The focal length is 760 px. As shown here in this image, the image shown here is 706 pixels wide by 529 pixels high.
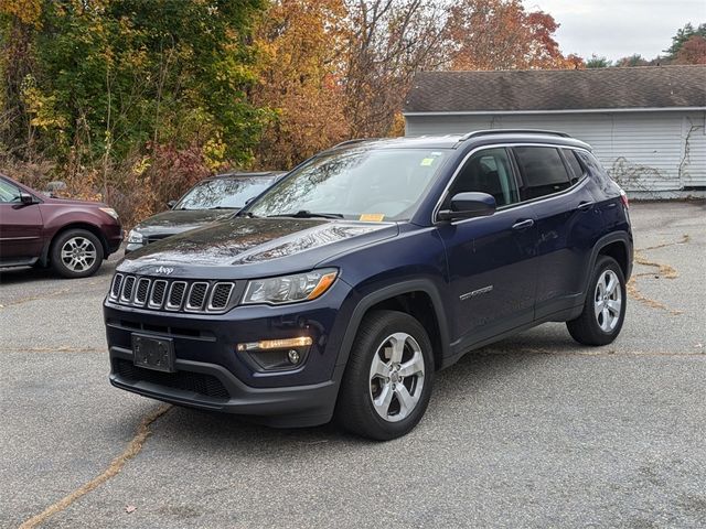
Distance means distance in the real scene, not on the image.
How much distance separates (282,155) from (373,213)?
2057 centimetres

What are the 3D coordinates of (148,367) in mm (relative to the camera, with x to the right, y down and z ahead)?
(-1158, 584, 4281)

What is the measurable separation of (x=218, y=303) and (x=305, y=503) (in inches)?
44.4

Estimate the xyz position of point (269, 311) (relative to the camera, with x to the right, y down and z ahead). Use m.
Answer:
(-0.44, 0.25, 3.99)

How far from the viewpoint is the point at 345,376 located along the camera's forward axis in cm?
423

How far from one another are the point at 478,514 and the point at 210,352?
1.59 m

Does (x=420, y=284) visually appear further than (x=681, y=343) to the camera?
No

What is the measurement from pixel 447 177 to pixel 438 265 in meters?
0.70

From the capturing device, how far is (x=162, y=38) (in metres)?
18.9

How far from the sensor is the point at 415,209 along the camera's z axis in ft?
16.0

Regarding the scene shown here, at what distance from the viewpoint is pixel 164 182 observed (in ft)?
58.1

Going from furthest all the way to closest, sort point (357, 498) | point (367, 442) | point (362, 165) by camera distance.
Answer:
point (362, 165) → point (367, 442) → point (357, 498)

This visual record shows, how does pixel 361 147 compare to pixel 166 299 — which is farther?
pixel 361 147

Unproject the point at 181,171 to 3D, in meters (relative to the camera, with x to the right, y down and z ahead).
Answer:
(-4.04, -2.20, 17.83)

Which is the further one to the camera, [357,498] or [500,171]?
[500,171]

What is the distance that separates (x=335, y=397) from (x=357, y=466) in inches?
15.4

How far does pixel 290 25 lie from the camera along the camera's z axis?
25.8 meters

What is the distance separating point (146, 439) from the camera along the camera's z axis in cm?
460

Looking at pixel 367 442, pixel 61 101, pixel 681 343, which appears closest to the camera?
pixel 367 442

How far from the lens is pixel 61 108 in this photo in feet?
57.5

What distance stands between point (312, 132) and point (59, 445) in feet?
68.8

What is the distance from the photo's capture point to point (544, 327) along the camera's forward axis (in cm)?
747

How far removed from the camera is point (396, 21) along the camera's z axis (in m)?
33.0
